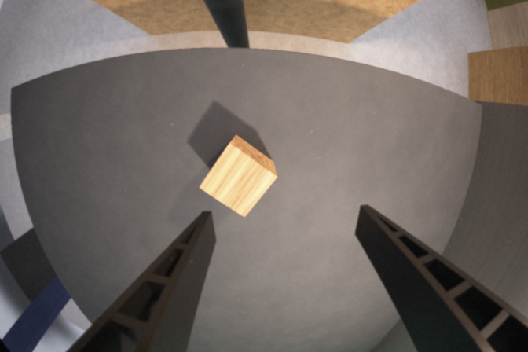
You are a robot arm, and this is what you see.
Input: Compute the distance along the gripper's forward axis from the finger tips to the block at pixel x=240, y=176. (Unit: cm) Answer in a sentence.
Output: The approach-axis offset between the TCP and the block at pixel x=240, y=176 is 11.2 cm.
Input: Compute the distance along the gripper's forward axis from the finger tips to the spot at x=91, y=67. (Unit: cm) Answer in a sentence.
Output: The approach-axis offset between the TCP and the spot at x=91, y=67 is 16.7 cm.
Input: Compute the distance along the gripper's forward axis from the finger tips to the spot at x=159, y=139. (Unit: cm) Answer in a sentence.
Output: The approach-axis offset between the TCP and the spot at x=159, y=139 is 16.8 cm.
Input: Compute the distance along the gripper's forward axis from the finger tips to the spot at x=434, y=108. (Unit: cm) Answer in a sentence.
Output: The approach-axis offset between the TCP and the spot at x=434, y=108 is 18.3 cm.
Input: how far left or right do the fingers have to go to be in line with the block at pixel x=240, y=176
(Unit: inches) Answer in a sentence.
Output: The side offset from the fingertips to the block at pixel x=240, y=176 works out to 1.4 in to the left.
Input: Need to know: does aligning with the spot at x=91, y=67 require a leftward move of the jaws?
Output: Yes
